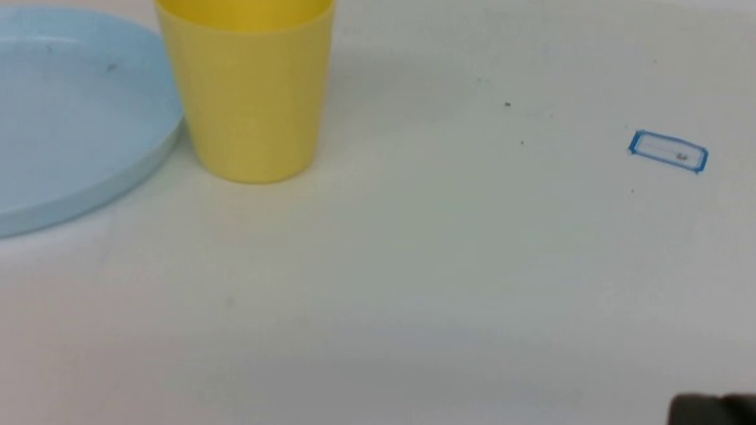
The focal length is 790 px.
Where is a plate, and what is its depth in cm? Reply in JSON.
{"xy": [88, 101], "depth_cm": 41.7}
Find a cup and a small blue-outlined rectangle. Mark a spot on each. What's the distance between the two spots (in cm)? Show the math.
Cup: at (245, 18), depth ≈ 38.6 cm
Small blue-outlined rectangle: at (666, 149), depth ≈ 41.9 cm
Gap across the image ≈ 22.4 cm
Depth gap = 41.9 - 38.6 = 3.3 cm
Straight-line distance = sqrt(gap across the image^2 + depth gap^2) = sqrt(22.4^2 + 3.3^2) = 22.6 cm
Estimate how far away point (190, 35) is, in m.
0.317
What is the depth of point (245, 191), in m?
0.373
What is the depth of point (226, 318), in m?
0.316
